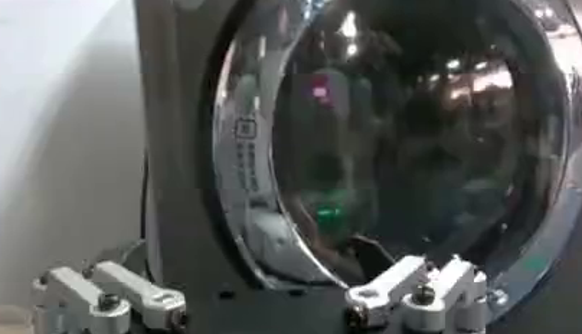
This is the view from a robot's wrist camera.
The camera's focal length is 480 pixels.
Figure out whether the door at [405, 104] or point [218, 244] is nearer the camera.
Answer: Point [218, 244] is closer.
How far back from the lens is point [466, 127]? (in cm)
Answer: Point [466, 127] sits about 69.0 centimeters away.
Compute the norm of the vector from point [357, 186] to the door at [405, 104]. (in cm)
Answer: Roughly 13.1 centimeters in a straight line.
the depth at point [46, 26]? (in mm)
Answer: The camera is 1093 millimeters from point [46, 26].
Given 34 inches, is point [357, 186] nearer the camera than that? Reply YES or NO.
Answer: YES
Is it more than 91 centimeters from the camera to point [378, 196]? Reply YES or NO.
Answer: NO
